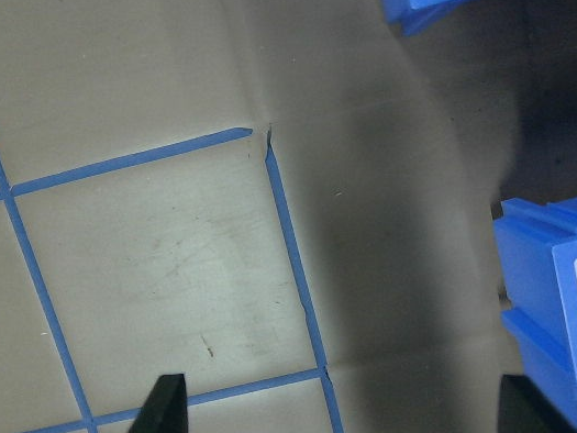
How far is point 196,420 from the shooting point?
1.635 feet

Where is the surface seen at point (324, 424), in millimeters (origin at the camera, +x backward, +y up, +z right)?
(-494, -204, 35)

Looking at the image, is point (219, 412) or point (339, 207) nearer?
point (339, 207)

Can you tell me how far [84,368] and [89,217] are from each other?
151mm

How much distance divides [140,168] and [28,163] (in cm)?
10.1

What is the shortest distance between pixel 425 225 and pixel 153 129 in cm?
25.6

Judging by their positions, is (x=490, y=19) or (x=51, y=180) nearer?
(x=490, y=19)

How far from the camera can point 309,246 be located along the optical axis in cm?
46.1

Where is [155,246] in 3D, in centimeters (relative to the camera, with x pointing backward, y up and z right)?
(-46.6, -2.8, -12.2)

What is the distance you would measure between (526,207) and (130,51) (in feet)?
1.17

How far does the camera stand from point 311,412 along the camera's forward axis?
0.49 meters

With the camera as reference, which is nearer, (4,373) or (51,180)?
(51,180)

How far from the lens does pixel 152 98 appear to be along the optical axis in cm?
44.1

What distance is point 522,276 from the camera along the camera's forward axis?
15.66 inches

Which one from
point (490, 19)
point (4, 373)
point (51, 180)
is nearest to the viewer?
point (490, 19)

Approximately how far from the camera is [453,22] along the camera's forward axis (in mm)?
422

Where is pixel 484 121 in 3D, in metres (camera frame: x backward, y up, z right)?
(-0.436, 0.081, 0.167)

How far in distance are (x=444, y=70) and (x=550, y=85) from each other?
0.09m

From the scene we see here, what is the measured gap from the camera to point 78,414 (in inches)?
19.74

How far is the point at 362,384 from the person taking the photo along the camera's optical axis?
19.09 inches

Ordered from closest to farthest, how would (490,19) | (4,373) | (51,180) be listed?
(490,19) → (51,180) → (4,373)

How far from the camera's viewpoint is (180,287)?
472 mm

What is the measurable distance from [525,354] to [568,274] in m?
0.13
